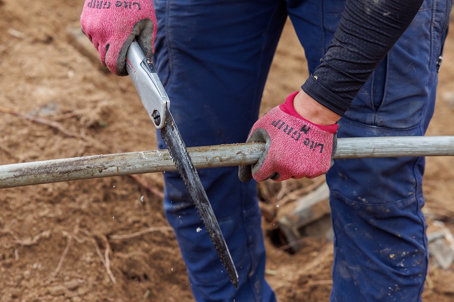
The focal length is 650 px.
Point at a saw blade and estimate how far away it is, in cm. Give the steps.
Location: (196, 192)
Edges: (166, 106), (237, 287)
Apparent size = sqrt((237 - 166)^2 + (287 - 106)^2) = 194 px
Physical size: about 24.5 cm
Depth = focal length * physical size / apparent size = 650 * 24.5 / 194 = 82.1 cm
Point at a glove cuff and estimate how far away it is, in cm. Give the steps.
Location: (295, 114)
Edges: (283, 102), (335, 132)
Apparent size = sqrt((335 - 283)^2 + (132 - 102)^2) = 60 px
Physical size: about 7.8 cm
Depth = focal length * physical size / apparent size = 650 * 7.8 / 60 = 84.5 cm
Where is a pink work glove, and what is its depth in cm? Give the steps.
Location: (290, 146)
Edges: (240, 166), (335, 135)
Apparent size = sqrt((335 - 240)^2 + (166 - 135)^2) = 100 px
Physical size: about 12.9 cm
Depth = focal length * physical size / apparent size = 650 * 12.9 / 100 = 83.8 cm
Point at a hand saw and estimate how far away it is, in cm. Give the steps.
Location: (175, 145)
Edges: (131, 43), (237, 286)
Apparent size = sqrt((237 - 131)^2 + (286 - 43)^2) = 265 px
Physical size: about 33.4 cm
Depth = focal length * physical size / apparent size = 650 * 33.4 / 265 = 81.9 cm
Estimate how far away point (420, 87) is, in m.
0.876
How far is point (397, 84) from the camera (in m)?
0.866
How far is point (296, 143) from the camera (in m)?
0.827
